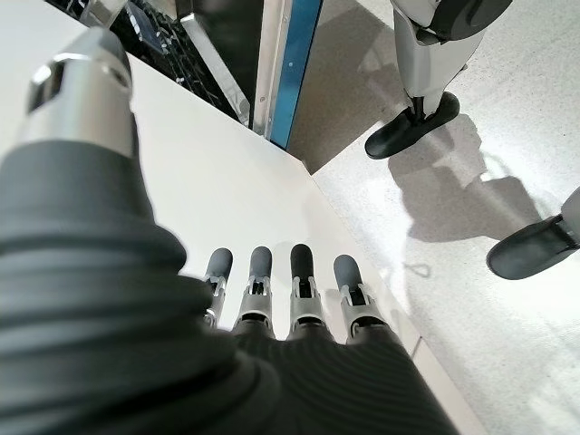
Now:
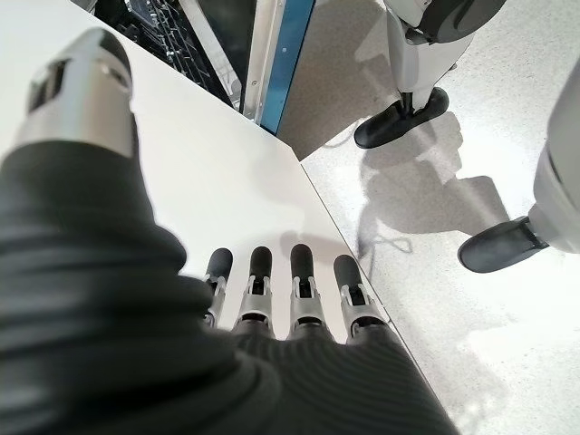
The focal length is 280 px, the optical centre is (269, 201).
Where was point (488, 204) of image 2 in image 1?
[515, 206]
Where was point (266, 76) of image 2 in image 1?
[274, 92]
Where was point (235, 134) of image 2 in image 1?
[246, 149]
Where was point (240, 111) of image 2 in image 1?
[249, 127]
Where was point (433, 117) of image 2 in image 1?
[445, 122]
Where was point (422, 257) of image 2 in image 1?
[448, 267]
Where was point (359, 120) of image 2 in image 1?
[368, 131]
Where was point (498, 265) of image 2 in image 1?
[531, 270]
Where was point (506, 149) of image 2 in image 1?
[525, 149]
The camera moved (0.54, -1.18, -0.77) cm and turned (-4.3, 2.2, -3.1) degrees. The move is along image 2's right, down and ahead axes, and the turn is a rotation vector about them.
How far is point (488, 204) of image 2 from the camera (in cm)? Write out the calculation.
In image 1: (515, 206)
Lens distortion: too large to triangulate
Depth ≈ 50.9 cm
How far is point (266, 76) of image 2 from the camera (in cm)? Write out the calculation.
In image 1: (274, 92)
Lens distortion: small
Without the rotation = (274, 92) rotated by (4.3, -2.2, 3.1) degrees = (270, 67)
Parallax in y = 67 - 76 = -9 px, too small to triangulate
Depth ≈ 45.9 cm
